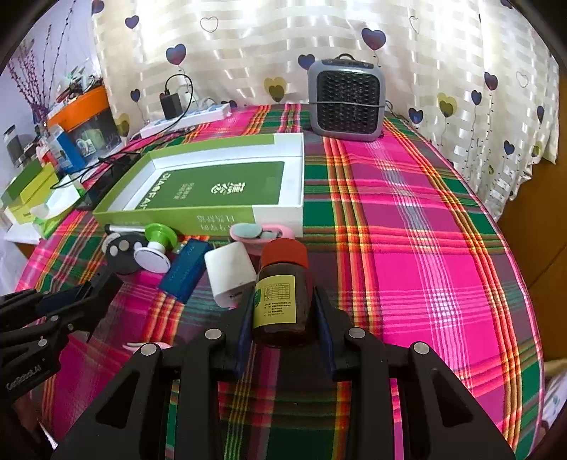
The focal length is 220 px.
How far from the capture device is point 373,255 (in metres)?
0.165

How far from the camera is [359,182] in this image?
22.9 cm

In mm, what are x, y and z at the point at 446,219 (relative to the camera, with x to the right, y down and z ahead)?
(175, -19, 184)

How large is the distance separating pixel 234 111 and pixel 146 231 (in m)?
0.459

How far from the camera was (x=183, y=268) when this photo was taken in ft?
0.502

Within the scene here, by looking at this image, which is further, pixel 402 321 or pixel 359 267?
pixel 359 267

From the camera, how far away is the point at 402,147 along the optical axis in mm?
302

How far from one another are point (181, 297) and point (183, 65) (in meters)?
0.603

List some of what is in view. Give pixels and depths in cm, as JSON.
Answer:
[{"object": "brown red-capped bottle", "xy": [281, 293], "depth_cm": 9.7}]

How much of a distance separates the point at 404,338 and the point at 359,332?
71 millimetres

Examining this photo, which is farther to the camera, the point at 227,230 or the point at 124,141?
the point at 124,141

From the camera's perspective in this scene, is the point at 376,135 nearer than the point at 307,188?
No

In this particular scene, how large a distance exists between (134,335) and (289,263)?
0.136 metres

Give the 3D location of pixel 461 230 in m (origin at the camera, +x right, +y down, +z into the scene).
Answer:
(0.188, -0.007, 0.172)

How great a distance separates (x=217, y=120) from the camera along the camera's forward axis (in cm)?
44.3

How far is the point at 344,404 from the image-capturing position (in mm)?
95

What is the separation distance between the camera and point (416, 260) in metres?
0.156

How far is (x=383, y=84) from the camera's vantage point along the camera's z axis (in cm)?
23.3
